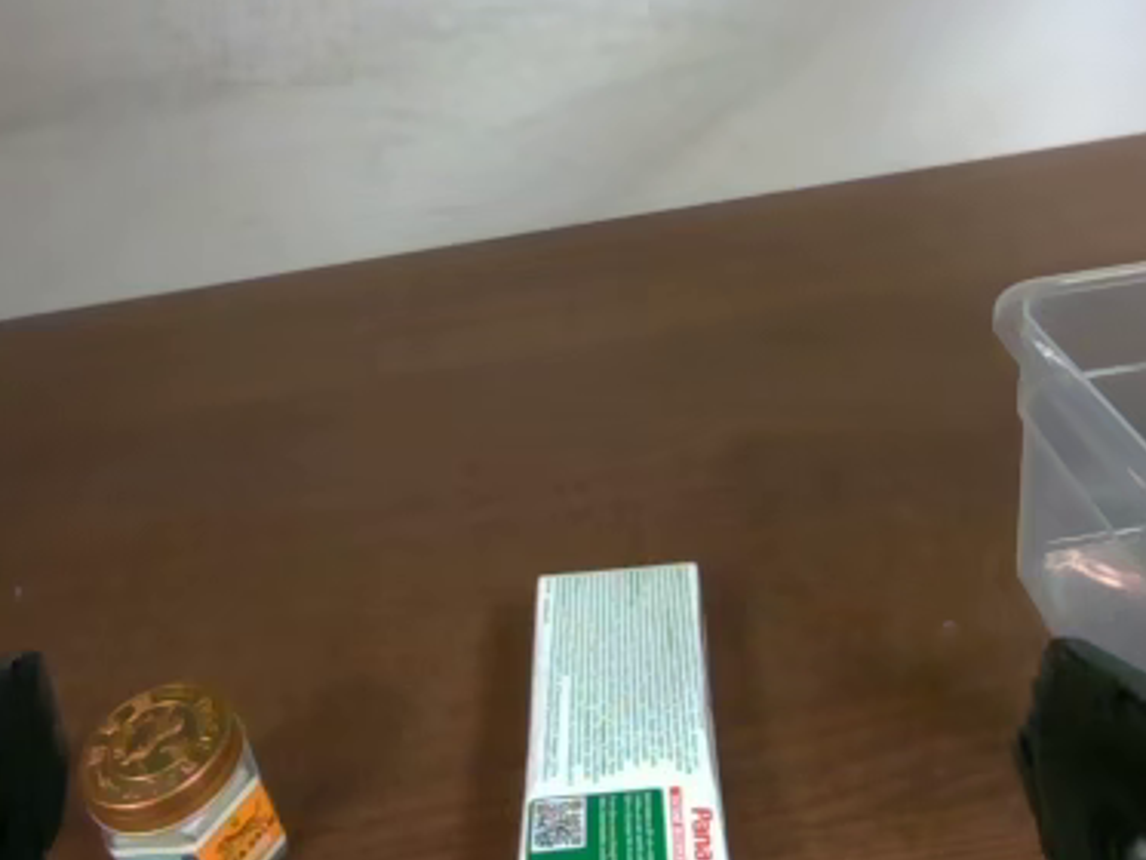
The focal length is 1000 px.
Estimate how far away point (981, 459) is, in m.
0.380
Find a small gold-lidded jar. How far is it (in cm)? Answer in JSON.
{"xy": [176, 800], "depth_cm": 23.8}
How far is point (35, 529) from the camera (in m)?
0.430
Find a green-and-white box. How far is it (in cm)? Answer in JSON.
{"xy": [622, 787], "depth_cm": 24.7}
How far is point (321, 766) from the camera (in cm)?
30.0
